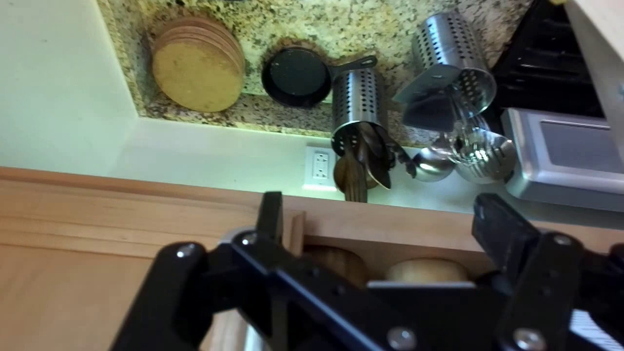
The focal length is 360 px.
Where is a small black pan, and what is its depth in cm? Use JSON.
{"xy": [298, 76], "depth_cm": 81.3}
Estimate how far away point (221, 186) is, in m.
0.735
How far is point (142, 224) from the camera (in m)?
0.299
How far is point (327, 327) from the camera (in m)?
0.079
